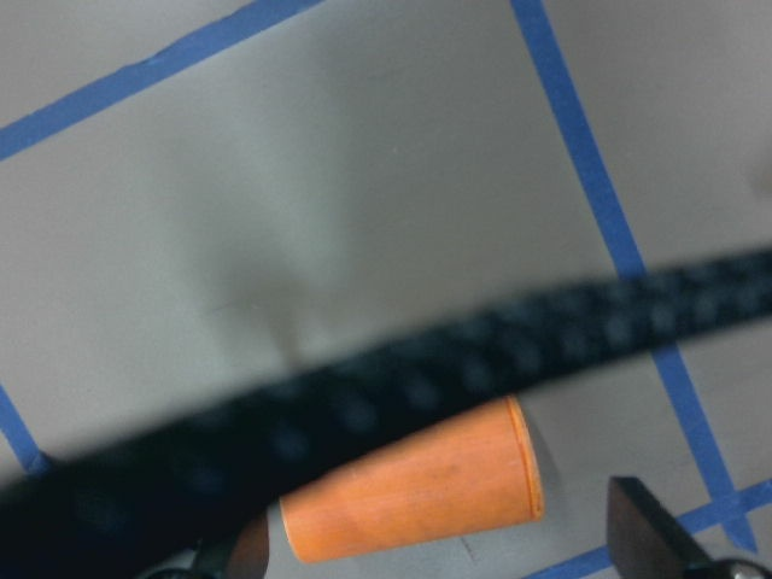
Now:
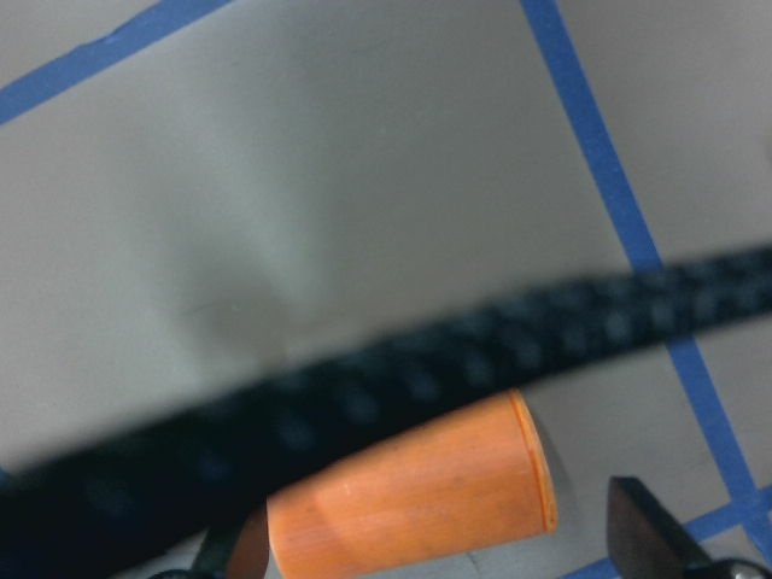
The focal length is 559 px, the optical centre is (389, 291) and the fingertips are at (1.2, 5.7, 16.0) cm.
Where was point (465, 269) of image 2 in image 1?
[465, 276]
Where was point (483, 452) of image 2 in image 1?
[477, 444]
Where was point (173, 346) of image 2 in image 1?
[200, 340]
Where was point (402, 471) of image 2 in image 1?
[404, 459]
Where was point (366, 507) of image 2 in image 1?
[370, 489]
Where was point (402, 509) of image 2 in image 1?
[403, 493]
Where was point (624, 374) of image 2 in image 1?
[613, 379]
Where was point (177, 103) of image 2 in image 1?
[210, 120]
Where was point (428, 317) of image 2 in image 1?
[428, 322]
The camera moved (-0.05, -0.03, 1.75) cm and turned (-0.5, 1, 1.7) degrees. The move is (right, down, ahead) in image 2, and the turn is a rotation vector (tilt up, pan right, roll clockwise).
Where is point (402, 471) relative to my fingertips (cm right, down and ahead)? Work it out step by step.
In image 1: (404, 459)
Lens distortion: small
Without the rotation = (404, 459) rotated by (0.5, -1, -1.7) degrees = (399, 453)
Disparity in y = 453 - 471 = -18 px
Pixels from centre = 453 - 291 = 162 px
Depth = (focal length × move down - pixels from centre × move ahead) / disparity = (559 × (-0.03) - 162 × 1.75) / (-18) = (-16.77 - 283.5) / (-18) = -300.27 / (-18) = 16.7 cm
Right of the camera = (x - centre x) × depth / focal length = (402 - 389) × 16.7 / 559 = 0.4 cm
Down from the camera = (y - centre y) × depth / focal length = (471 - 291) × 16.7 / 559 = 5.4 cm
Offset = (right, down, depth) - fingertips = (0.4, 5.4, 16.7) - (1.2, 5.7, 16.0) = (-0.8, -0.3, 0.7) cm
Between the fingers? maybe
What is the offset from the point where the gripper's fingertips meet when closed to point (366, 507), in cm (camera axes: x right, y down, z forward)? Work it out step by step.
In image 1: (370, 489)
Lens distortion: small
Without the rotation = (370, 489) rotated by (0.5, -1, -1.7) degrees = (366, 484)
Disparity in y = 484 - 507 = -23 px
Pixels from centre = 484 - 291 = 193 px
Depth = (focal length × move down - pixels from centre × move ahead) / disparity = (559 × (-0.03) - 193 × 1.75) / (-23) = (-16.77 - 337.75) / (-23) = -354.52 / (-23) = 15.4 cm
Right of the camera = (x - centre x) × depth / focal length = (366 - 389) × 15.4 / 559 = -0.6 cm
Down from the camera = (y - centre y) × depth / focal length = (507 - 291) × 15.4 / 559 = 6.0 cm
Offset = (right, down, depth) - fingertips = (-0.6, 6.0, 15.4) - (1.2, 5.7, 16.0) = (-1.8, 0.3, -0.6) cm
Between the fingers? yes
